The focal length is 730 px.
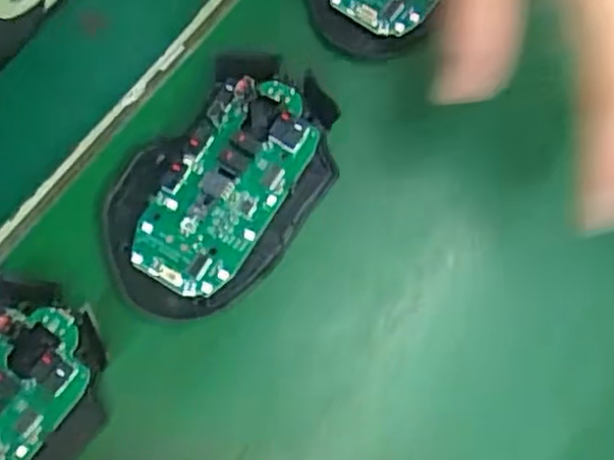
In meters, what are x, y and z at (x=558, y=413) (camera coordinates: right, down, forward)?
(0.100, 0.073, 0.295)

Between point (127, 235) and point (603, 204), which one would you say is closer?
point (603, 204)

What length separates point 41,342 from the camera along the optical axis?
0.927ft

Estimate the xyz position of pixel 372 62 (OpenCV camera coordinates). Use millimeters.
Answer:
(29, -75, 331)

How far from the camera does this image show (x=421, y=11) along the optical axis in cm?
33.2

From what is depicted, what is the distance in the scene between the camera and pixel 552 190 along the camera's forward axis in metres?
0.316

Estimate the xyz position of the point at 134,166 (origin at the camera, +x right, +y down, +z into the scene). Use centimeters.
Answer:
(-7.3, -2.7, 30.7)

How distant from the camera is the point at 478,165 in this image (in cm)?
32.3

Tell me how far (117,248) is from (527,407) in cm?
17.8

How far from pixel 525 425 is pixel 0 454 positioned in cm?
20.4

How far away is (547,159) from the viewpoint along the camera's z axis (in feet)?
1.040

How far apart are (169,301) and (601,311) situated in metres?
0.177

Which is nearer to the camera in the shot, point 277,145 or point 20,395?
point 20,395

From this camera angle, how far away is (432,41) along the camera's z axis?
32.5 cm

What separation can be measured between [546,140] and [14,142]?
0.230 m

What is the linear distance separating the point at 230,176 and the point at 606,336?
167mm

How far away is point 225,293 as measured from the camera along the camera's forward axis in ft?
0.969

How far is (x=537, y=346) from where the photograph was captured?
0.305 meters

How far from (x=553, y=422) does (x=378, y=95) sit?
15.6cm

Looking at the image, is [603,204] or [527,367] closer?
[603,204]

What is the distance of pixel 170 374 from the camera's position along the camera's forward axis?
0.292 metres
